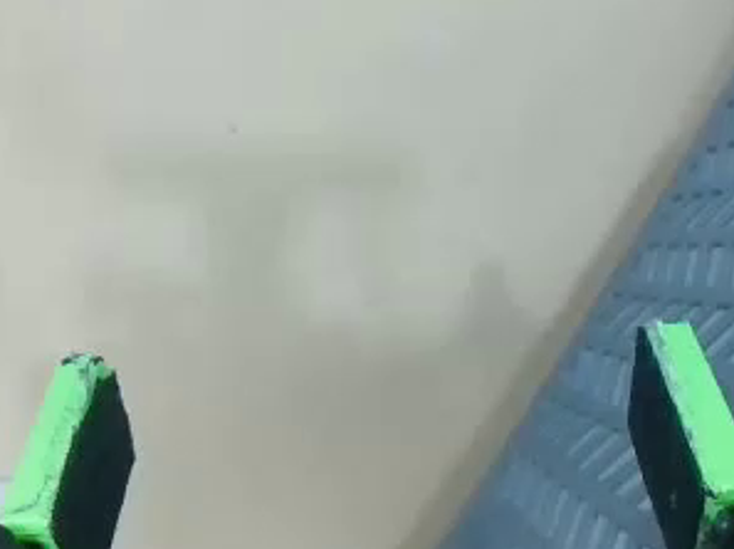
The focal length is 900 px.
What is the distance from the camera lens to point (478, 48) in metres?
0.249

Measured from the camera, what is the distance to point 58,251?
237 mm

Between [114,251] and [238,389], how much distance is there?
0.165 feet

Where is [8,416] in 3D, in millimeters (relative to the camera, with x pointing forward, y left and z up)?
(237, 99, -41)

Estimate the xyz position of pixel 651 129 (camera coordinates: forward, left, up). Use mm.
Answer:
(258, -85, 42)

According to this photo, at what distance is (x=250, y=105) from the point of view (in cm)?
24.2

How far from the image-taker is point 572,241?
0.256 metres

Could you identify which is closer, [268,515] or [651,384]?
[651,384]

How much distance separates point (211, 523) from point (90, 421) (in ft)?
0.433

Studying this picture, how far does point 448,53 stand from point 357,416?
10.5cm

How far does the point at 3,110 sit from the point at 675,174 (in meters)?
0.196

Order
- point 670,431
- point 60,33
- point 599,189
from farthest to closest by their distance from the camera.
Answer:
point 599,189 > point 60,33 > point 670,431

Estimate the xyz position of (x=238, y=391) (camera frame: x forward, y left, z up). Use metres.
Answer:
(0.245, 0.035, -0.032)

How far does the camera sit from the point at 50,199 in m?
0.236

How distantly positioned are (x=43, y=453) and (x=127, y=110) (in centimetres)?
14.3

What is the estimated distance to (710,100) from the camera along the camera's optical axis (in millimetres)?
260

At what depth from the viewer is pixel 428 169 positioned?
0.249 metres

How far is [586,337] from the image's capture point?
9.77 inches

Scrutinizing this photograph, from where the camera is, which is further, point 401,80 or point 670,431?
point 401,80

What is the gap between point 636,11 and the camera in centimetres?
25.6

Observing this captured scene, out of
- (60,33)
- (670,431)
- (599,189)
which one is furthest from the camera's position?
(599,189)

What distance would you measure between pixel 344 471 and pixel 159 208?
0.088 meters

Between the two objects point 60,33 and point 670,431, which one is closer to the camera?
point 670,431
